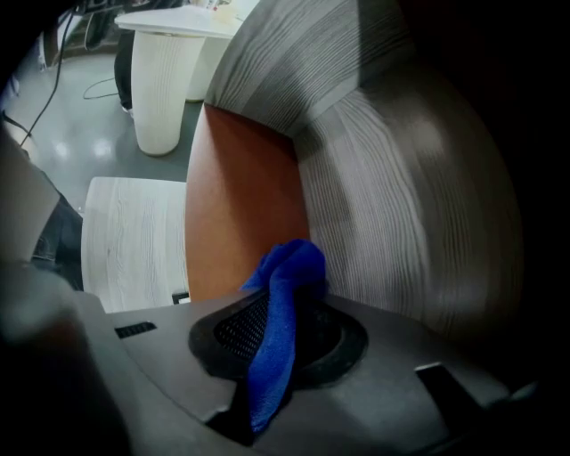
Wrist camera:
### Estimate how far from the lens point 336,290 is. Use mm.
approx. 134 millimetres

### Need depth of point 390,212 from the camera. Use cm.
approx. 9.4 centimetres

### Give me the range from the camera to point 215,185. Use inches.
approx. 4.2 inches

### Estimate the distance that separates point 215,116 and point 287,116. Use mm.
approx. 88 millimetres

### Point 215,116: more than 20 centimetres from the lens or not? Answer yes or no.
no

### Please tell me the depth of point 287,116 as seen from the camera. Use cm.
approx. 14.5 centimetres

